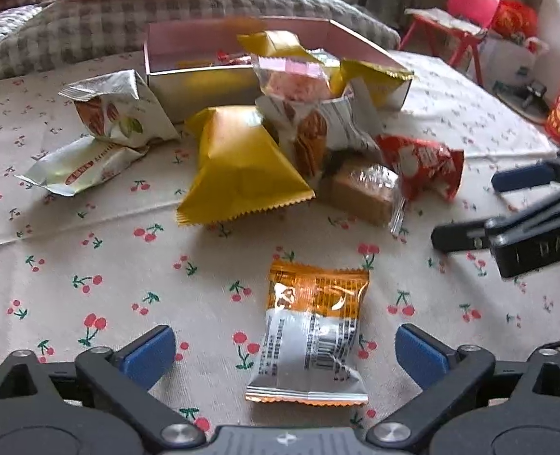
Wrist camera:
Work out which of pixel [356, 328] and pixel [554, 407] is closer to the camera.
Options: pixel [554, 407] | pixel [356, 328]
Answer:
pixel [554, 407]
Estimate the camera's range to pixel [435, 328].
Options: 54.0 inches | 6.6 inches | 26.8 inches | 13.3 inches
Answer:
6.6 inches
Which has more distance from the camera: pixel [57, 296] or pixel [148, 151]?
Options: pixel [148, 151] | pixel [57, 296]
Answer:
pixel [148, 151]
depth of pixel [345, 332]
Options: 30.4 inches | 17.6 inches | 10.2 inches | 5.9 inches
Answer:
5.9 inches
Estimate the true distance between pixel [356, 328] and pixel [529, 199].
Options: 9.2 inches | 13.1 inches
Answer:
9.2 inches
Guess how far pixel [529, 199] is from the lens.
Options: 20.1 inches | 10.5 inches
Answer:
10.5 inches
